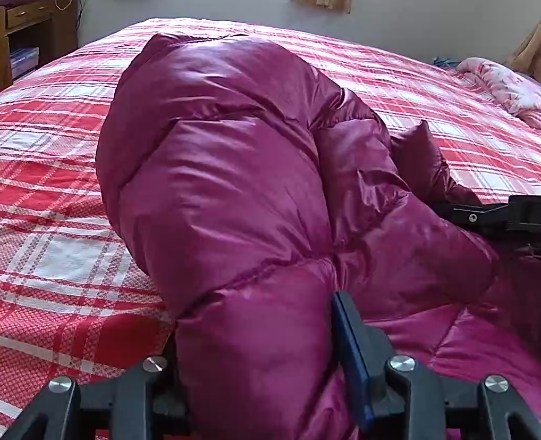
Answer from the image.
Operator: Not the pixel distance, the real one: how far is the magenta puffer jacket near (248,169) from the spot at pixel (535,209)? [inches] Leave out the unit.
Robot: 7.2
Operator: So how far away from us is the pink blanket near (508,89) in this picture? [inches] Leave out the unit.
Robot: 34.8
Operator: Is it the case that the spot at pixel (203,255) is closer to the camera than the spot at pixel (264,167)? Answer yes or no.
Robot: yes
